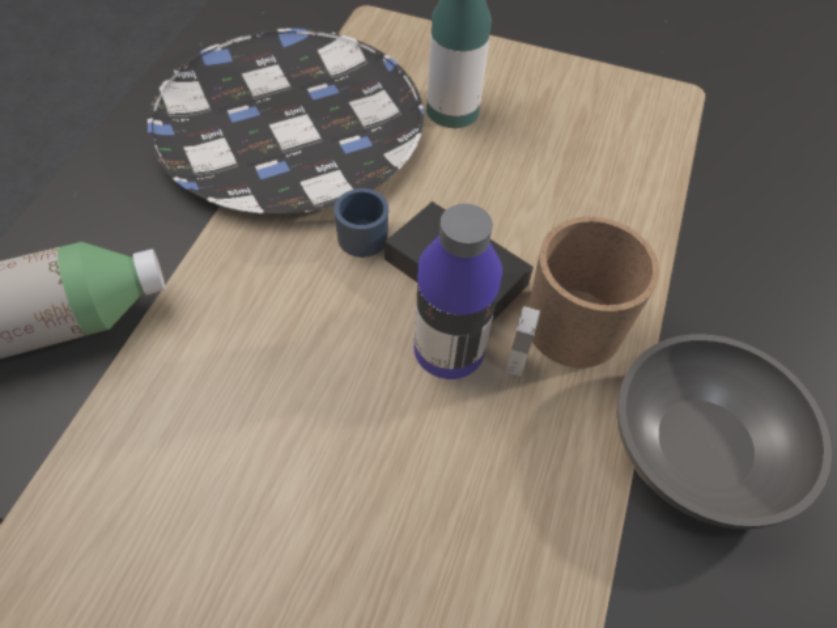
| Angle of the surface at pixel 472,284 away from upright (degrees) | 26 |
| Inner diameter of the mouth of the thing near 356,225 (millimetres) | 34 |
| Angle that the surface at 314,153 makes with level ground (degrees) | 0 |
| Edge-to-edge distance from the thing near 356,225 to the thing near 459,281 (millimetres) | 75 |
